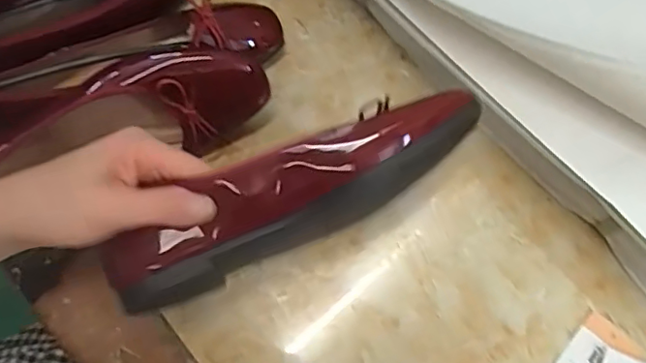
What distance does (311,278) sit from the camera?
43.1 centimetres

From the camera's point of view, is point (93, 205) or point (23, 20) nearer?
point (93, 205)

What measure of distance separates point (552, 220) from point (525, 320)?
82mm

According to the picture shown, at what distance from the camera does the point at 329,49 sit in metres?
0.492

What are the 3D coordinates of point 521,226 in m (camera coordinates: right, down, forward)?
(0.155, 0.035, 0.441)

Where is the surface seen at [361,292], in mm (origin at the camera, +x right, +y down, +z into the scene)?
(29, 84, 428)

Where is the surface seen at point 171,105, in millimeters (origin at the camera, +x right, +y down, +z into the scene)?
(-110, -55, 415)

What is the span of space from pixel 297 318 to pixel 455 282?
122 millimetres

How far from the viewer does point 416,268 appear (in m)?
0.431

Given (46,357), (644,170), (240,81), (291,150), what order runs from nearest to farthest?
(291,150) → (644,170) → (240,81) → (46,357)

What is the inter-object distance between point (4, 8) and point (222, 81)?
0.174 m

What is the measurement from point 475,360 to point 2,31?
0.437 meters

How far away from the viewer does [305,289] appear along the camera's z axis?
0.429m

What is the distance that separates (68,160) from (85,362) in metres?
0.194

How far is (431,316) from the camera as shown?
0.421 m

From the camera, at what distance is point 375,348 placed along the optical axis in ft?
1.370

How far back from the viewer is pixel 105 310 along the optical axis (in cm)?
43.7

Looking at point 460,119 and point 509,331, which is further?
point 509,331

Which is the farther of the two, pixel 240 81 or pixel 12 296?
pixel 12 296

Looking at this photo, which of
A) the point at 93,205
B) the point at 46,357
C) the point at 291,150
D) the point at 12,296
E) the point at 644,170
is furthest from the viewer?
the point at 12,296

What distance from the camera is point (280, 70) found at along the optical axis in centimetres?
48.3

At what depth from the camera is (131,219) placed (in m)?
0.308

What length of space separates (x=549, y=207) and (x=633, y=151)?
8.0 centimetres
